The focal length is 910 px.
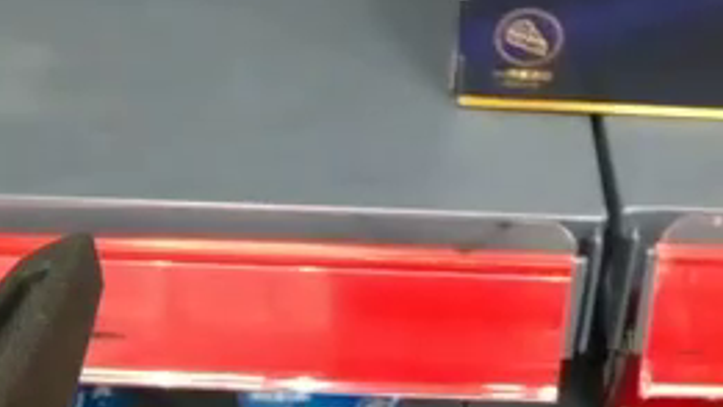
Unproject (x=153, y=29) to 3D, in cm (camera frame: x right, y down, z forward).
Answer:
(-6.3, -5.3, 28.7)

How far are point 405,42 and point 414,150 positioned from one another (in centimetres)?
4.8

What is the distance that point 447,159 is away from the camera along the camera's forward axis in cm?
24.5

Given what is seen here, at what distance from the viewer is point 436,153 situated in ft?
0.809

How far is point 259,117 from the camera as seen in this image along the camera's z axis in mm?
257

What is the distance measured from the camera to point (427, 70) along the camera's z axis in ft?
0.893

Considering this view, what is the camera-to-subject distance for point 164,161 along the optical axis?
0.244m

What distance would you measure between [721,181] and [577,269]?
0.152ft

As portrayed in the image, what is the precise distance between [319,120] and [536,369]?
0.295ft

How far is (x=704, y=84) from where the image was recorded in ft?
0.810

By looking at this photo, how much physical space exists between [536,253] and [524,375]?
0.036 m

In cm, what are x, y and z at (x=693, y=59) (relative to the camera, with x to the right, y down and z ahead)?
(8.7, -3.8, 24.3)

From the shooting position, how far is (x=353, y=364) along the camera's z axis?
9.60 inches

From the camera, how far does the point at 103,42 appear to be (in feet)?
0.924

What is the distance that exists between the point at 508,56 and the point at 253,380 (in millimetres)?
111

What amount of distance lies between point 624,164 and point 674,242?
27mm

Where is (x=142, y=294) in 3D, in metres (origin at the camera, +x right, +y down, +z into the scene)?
(-0.056, 0.024, 0.236)

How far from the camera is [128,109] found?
0.260 m
